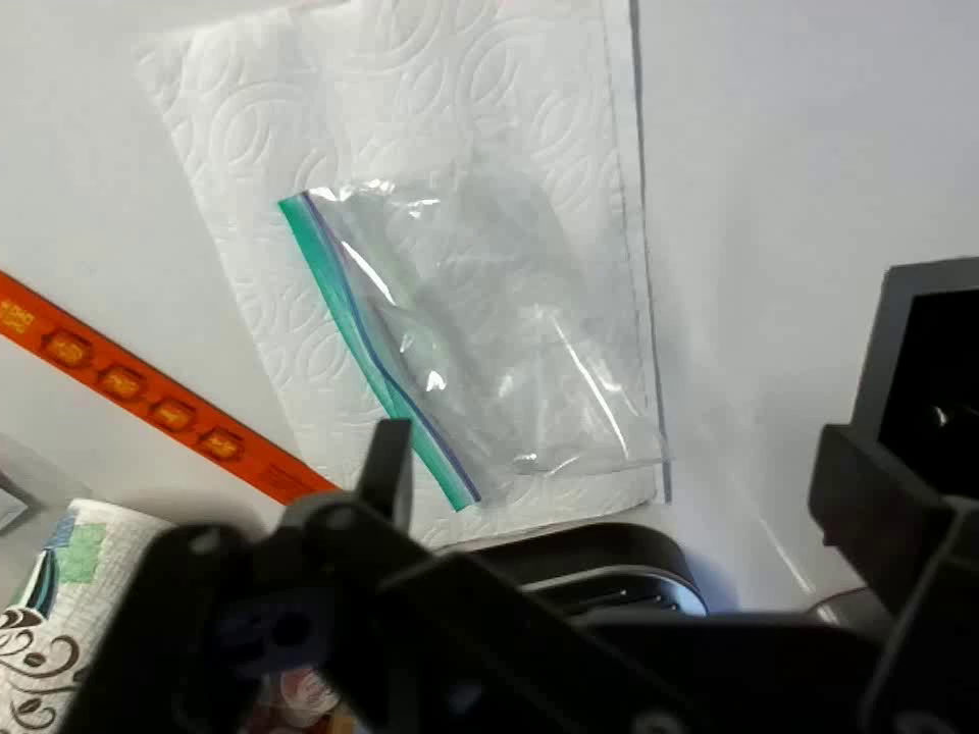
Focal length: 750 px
Horizontal centring requires the paper towel seen at column 326, row 95 to move toward the right.
camera-frame move from the paper towel seen at column 326, row 95 to the plastic bag seen at column 458, row 292: 51 millimetres right, 72 millimetres down and 49 millimetres forward
